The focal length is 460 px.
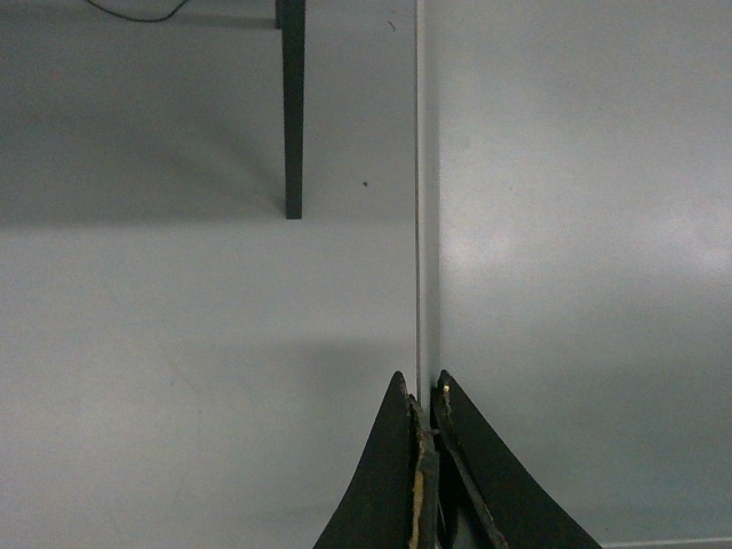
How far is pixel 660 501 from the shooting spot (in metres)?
0.10

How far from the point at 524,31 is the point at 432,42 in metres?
0.03

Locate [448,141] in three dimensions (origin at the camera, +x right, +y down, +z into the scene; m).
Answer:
(0.018, -0.035, 0.111)

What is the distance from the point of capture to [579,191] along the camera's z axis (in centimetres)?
11.4

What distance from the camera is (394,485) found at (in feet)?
0.22

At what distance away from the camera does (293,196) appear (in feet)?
2.96

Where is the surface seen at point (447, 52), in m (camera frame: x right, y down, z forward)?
(0.018, -0.058, 0.115)

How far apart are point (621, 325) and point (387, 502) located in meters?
0.08

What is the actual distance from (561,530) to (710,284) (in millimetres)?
86

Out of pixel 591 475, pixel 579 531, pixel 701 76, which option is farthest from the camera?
pixel 701 76

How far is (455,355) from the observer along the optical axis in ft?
0.36

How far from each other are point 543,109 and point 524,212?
1.11 inches

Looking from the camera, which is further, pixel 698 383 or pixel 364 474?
pixel 698 383

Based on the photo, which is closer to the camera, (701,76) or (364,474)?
(364,474)

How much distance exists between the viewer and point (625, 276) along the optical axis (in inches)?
4.42

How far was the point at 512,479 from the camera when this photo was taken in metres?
0.07

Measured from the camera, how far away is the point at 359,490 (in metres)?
0.07
